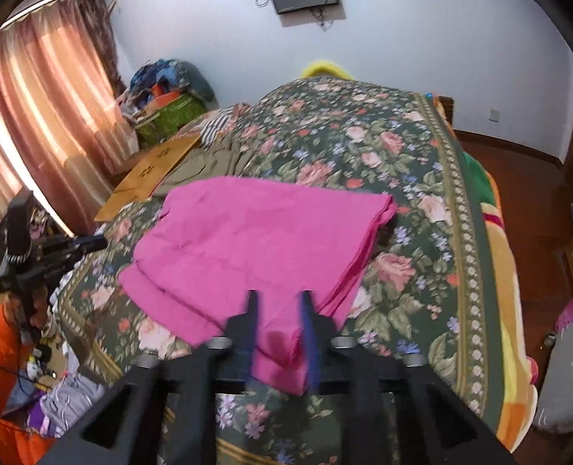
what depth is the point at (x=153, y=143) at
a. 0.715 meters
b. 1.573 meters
b.
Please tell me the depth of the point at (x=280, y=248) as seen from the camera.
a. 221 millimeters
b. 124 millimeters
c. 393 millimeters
a.
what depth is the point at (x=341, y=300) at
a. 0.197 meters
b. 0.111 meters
a.
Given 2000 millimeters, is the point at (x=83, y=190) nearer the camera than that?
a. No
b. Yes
b.
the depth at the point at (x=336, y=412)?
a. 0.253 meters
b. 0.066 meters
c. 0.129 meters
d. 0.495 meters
c.
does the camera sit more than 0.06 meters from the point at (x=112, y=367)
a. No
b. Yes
b.
